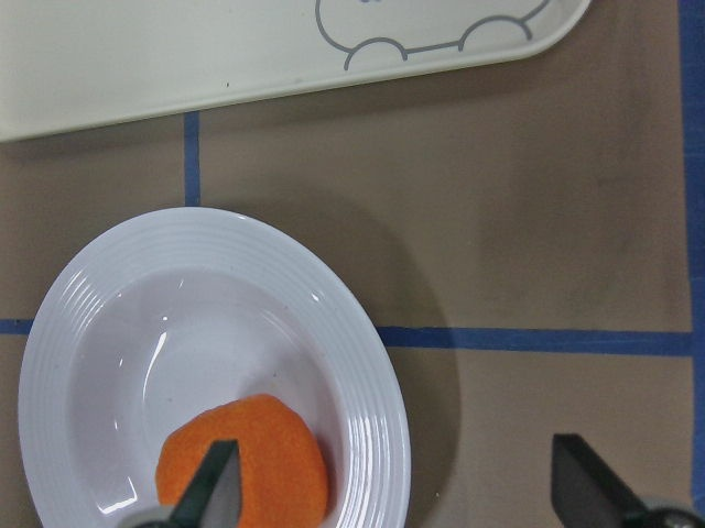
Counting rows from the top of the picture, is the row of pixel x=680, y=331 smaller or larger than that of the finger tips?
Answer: smaller
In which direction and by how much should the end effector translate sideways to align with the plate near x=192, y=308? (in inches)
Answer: left 3.8 in
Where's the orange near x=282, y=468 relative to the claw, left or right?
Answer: left
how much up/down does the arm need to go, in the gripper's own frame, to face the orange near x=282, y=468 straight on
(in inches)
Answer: down 1.3 in
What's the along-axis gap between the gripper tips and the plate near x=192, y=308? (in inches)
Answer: 4.2 in
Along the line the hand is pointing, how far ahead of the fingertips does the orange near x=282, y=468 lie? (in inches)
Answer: 1.9 in
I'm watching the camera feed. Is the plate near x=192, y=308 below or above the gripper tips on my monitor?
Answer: above
